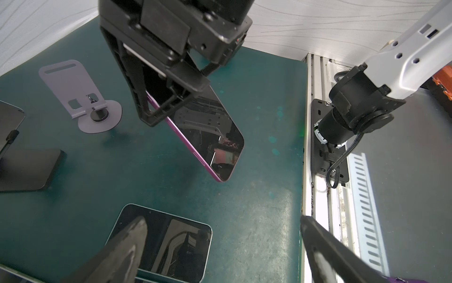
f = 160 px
1. Report the depth value at the lilac stand at x=80, y=98.
0.279 m
2. the lilac stand at x=80, y=98 how wide
0.062 m
3. From the camera's point of view, is the flat phone at x=168, y=244 or the purple-edged phone at x=210, y=139 farther away?
the flat phone
4. Estimate the real-world distance between the purple-edged phone at x=210, y=139 and the lilac stand at x=80, y=98.
0.268 m
